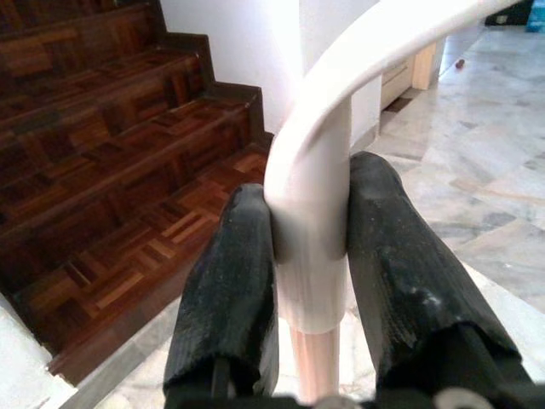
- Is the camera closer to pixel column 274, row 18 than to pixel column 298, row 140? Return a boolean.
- False
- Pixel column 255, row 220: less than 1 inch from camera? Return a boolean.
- False
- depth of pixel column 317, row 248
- Estimated at 3.3 inches.
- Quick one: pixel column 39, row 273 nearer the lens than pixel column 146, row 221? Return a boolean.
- True
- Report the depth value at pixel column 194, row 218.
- It's roughly 39.3 inches from the lens.
